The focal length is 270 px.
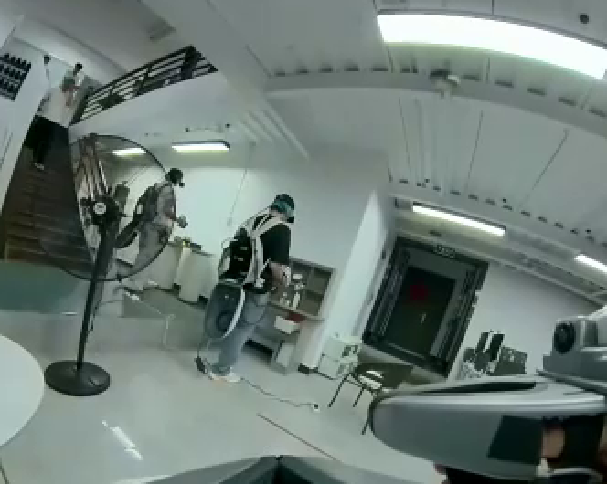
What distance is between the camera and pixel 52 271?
2.386 meters

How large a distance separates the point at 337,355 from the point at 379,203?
2.080 m

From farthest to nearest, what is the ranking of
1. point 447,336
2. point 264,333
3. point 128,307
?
point 447,336
point 264,333
point 128,307

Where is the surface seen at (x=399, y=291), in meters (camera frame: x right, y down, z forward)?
(2.014, 0.964, 5.608)

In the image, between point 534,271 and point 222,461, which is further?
point 534,271

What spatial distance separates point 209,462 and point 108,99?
6.550 meters

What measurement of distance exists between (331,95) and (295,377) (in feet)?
9.676

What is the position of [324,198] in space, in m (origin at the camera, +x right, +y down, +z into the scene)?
(0.261, -0.550, 3.550)

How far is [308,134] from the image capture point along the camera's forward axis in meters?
3.553

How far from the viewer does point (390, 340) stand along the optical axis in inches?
210.84

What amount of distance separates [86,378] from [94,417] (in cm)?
34.5

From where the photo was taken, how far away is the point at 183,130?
4355mm

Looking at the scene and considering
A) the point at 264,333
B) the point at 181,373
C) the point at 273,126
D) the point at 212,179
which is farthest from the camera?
the point at 212,179

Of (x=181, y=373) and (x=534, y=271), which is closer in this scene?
(x=181, y=373)

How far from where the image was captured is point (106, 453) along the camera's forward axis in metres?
0.770

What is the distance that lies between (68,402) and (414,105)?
11.059ft

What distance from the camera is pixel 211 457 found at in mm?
1034

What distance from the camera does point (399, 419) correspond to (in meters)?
0.104

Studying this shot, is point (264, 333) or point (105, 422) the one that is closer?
point (105, 422)

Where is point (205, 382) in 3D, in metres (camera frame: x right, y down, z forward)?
(-0.764, 1.066, 1.857)

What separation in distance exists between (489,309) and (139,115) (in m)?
6.569

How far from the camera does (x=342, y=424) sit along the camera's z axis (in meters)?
1.933

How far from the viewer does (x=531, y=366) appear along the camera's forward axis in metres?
3.779
